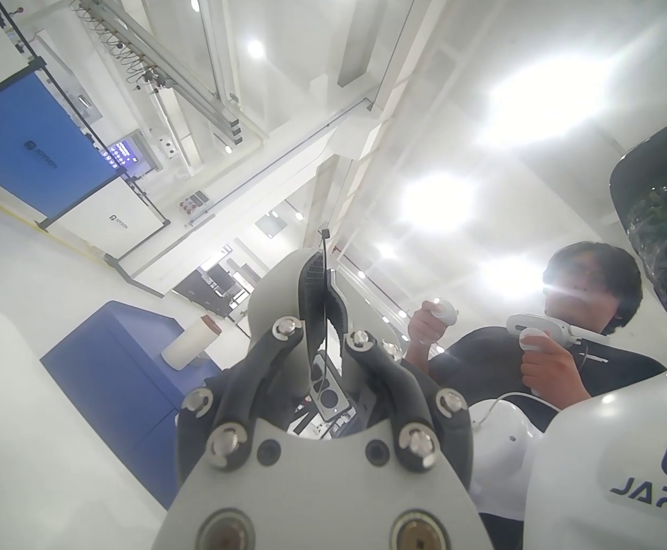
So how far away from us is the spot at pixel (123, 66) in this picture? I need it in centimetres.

528.5 cm

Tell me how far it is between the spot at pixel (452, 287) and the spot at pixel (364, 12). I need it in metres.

7.875 m

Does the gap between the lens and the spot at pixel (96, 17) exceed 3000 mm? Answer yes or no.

yes

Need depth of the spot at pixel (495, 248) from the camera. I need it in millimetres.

7517 mm

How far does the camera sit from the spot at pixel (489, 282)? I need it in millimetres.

8187 mm

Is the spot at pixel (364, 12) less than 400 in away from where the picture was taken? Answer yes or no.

yes

